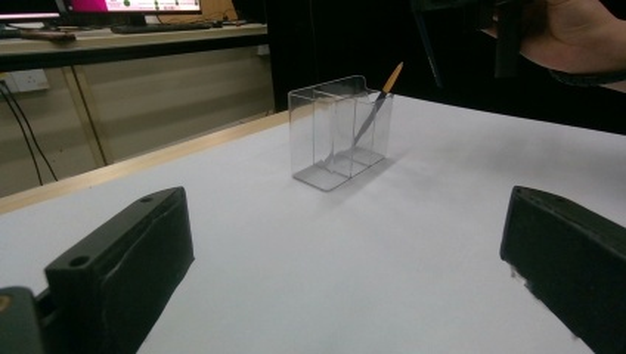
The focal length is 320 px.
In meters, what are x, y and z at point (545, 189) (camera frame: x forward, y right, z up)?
(0.358, 0.261, -0.013)

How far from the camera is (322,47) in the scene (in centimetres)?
148.1

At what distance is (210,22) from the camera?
1.784 meters

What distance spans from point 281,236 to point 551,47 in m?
0.341

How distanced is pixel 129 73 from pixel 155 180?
4.093ft

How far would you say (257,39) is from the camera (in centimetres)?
143.2

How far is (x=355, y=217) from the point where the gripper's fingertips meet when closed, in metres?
0.204

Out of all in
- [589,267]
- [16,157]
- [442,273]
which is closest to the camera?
[589,267]

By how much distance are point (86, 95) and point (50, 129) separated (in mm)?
183

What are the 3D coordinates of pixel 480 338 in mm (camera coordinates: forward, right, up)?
(199, 104, -101)

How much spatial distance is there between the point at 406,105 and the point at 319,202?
1.311 feet

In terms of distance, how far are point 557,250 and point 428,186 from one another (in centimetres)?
29.3

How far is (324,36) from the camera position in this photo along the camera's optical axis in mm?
1449

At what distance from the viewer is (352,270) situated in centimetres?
25.1

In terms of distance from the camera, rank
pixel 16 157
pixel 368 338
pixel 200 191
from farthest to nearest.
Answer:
pixel 16 157 > pixel 200 191 > pixel 368 338

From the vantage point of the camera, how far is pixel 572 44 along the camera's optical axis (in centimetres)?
32.6

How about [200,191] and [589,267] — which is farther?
[200,191]

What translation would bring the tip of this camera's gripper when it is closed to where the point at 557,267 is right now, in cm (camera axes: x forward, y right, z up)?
(-3.3, 5.2, -1.6)

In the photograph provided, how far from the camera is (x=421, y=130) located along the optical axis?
20.60 inches

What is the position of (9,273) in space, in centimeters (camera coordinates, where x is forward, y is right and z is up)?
(24.5, -23.4, -7.4)

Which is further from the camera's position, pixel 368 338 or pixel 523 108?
pixel 523 108

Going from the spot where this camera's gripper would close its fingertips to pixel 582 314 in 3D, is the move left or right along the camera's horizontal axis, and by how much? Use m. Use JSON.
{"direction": "right", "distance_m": 0.053}

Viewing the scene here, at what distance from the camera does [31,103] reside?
1.117m

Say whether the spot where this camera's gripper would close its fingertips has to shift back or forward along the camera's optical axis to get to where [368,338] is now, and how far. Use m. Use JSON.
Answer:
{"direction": "forward", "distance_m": 0.085}

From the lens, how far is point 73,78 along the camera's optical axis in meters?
1.203

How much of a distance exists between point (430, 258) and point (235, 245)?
0.164 m

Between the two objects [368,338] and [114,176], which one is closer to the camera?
[368,338]
